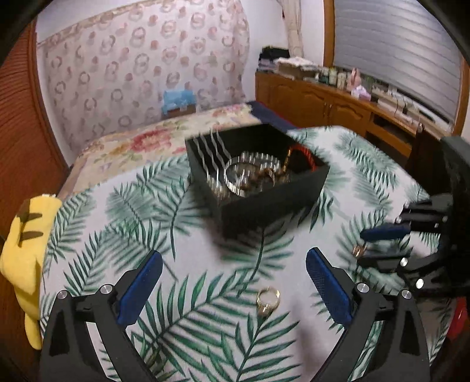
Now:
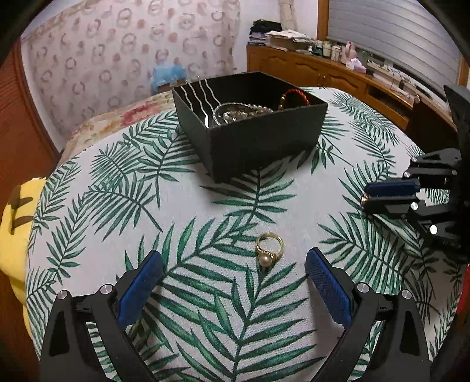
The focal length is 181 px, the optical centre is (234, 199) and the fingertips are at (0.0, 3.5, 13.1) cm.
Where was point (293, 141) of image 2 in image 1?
[295, 202]
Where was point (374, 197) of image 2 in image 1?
[366, 252]
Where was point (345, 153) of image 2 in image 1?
[344, 206]
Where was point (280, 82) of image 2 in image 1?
[287, 137]
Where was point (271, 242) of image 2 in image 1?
[269, 295]
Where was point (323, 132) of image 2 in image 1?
[325, 184]
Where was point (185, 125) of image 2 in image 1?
[196, 177]
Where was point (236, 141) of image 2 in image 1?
[243, 210]
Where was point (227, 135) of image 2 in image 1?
[235, 206]
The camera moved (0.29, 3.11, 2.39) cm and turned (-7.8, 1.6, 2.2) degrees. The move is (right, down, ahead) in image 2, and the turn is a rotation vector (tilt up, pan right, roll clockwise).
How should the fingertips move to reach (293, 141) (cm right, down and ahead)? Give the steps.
In image 1: (295, 202)
Lens distortion: too large to triangulate
Depth ≈ 16.3 cm
Right of the camera ≈ 5.7 cm
Down from the camera ≈ -5.7 cm
From the fingertips = (right, down, depth) - fingertips = (5.7, -5.7, 16.3) - (0.0, 3.5, 13.1) = (5.7, -9.2, 3.2) cm
Between the fingers? no
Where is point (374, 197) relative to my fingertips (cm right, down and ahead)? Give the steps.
In image 1: (366, 252)
Lens distortion: too large to triangulate
Depth ≈ 12.3 cm
Right of the camera ≈ 12.1 cm
Down from the camera ≈ -0.2 cm
From the fingertips = (right, down, depth) - fingertips = (12.1, -0.2, 12.3) - (0.0, 3.5, 13.1) = (12.1, -3.7, -0.8) cm
Between the fingers? no
